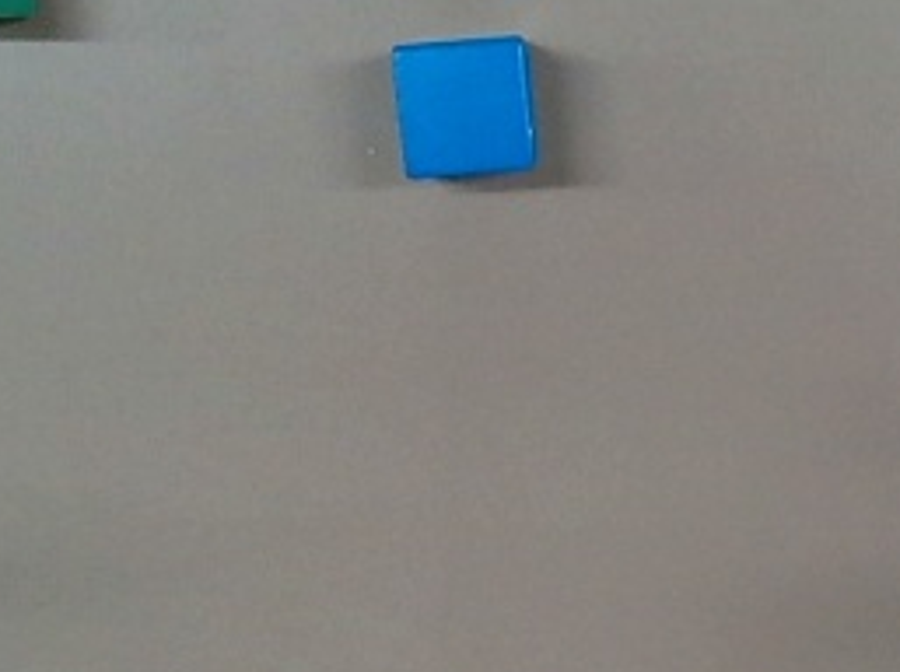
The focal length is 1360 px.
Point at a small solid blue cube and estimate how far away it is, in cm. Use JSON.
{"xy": [464, 89], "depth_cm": 50.8}
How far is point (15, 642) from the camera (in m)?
0.62
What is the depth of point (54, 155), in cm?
55.9
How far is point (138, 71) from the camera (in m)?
0.55
